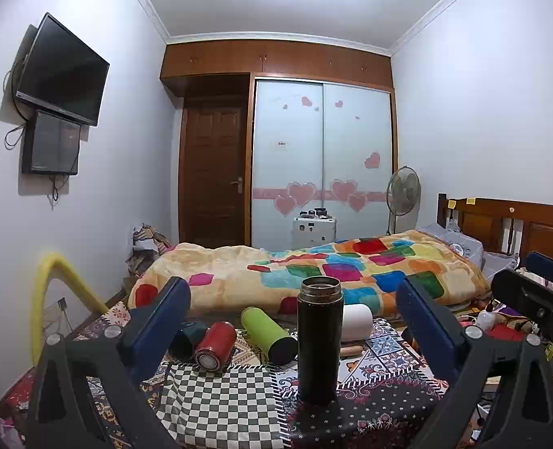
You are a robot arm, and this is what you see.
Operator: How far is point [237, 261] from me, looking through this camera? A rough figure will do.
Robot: 109cm from the camera.
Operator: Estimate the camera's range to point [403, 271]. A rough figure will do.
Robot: 99cm, roughly.
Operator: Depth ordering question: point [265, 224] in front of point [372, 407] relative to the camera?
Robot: Nope
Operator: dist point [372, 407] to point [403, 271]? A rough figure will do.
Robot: Estimated: 83cm.
